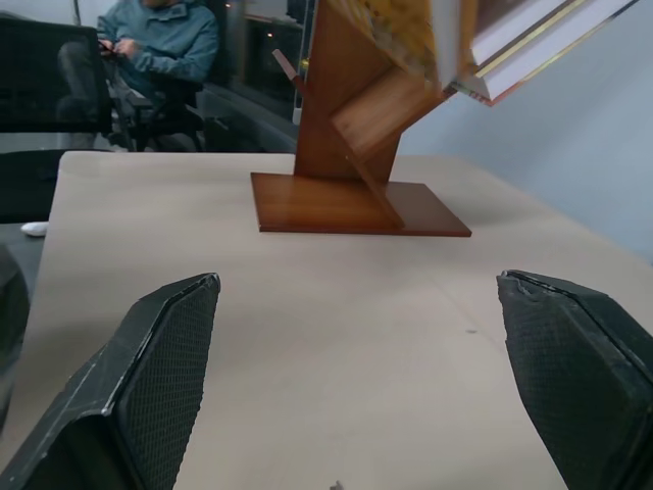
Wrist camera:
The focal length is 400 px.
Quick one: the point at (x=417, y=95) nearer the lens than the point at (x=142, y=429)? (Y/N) N
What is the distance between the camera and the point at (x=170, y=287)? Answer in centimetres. 8.6
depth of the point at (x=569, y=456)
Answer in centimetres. 7.1
